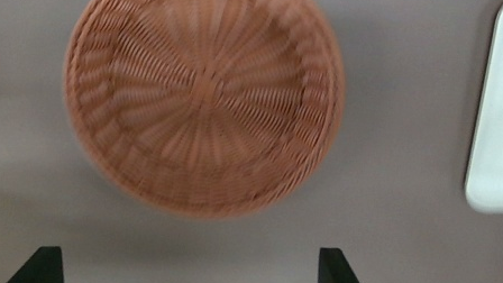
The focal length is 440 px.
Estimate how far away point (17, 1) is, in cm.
48.5
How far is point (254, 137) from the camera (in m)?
0.51
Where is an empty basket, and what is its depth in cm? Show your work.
Location: (204, 81)
Opposite edges: (78, 19), (330, 145)
Size in the image = √((330 − 78)² + (145 − 19)²) = 282 px
Real size ≈ 29.1 cm
Depth = focal length × real size ÷ size in the image = 440 × 29.1 ÷ 282 = 45.4 cm
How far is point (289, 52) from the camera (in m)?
0.48
